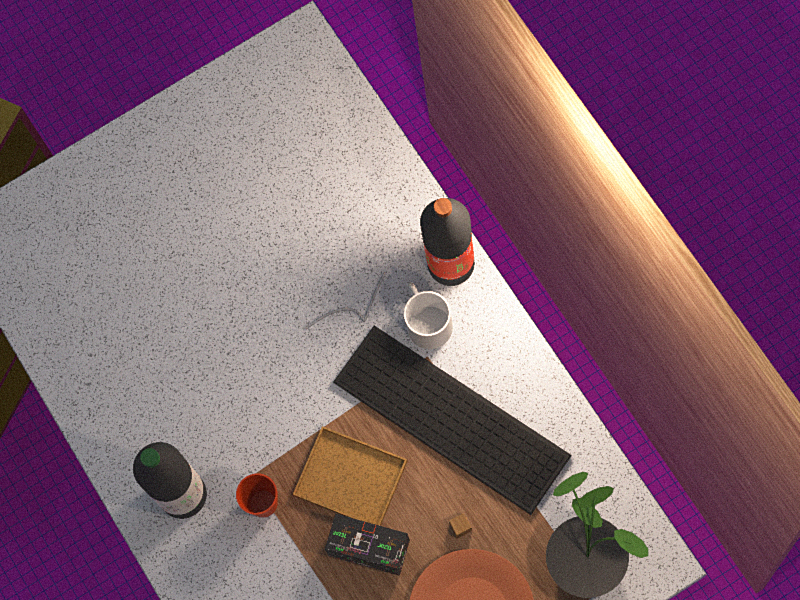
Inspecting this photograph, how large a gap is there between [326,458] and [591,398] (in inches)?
44.09

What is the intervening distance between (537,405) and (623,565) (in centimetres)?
36.7

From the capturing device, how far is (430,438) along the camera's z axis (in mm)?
3478

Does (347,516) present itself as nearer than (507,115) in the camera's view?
Yes

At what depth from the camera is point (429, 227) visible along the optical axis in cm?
334.6

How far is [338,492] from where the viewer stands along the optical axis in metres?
3.48

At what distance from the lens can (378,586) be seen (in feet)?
11.23

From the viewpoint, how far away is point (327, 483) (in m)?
3.48

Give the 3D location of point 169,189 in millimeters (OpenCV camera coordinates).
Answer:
(-438, -210, 3677)

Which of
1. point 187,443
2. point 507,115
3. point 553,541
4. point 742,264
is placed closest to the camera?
point 553,541

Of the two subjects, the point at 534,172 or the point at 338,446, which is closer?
the point at 338,446

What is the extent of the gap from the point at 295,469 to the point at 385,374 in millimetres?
237

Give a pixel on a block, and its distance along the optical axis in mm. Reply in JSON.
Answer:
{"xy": [460, 525], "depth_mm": 3414}

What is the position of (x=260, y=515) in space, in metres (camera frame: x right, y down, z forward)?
(-0.246, 0.381, 3.418)

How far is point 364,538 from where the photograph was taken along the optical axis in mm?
3378

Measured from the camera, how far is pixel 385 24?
4773 mm

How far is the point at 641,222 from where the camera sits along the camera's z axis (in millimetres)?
3338

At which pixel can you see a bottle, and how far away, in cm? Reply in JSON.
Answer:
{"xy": [169, 480], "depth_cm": 325.2}

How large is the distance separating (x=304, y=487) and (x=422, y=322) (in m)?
0.37
